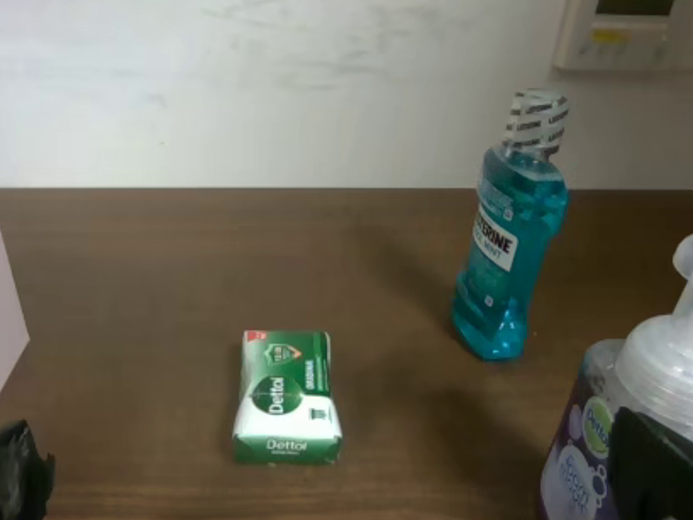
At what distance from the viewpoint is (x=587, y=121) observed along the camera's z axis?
0.649 metres

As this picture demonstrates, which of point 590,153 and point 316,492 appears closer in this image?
point 316,492

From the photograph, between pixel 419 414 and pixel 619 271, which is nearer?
pixel 419 414

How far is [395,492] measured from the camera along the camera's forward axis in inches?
11.43

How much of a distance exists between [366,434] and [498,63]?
44.1cm

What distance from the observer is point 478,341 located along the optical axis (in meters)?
0.391

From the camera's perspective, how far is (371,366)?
37.6 centimetres

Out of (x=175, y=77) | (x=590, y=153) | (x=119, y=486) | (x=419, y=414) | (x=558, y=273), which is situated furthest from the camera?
(x=590, y=153)

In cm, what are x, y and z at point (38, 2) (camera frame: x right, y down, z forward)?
(-29.2, -24.5, 49.1)

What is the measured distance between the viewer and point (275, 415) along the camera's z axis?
0.290 m

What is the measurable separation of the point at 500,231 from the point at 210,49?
353 millimetres

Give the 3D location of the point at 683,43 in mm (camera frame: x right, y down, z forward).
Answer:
(361, -234, 613)

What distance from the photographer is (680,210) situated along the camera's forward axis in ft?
2.174

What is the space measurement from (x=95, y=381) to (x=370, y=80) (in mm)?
407

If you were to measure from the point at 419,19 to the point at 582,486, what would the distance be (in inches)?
18.28

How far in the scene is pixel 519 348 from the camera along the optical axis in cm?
38.7

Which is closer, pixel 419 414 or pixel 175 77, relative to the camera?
pixel 419 414

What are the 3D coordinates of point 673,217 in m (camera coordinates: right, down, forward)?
(0.364, -0.048, 0.641)

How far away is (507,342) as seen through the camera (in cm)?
38.3

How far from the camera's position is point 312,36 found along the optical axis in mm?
550

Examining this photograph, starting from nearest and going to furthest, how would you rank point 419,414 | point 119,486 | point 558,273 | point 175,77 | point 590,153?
point 119,486
point 419,414
point 558,273
point 175,77
point 590,153

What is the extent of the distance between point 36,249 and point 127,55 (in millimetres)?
214

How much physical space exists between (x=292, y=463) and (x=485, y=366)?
0.156 metres
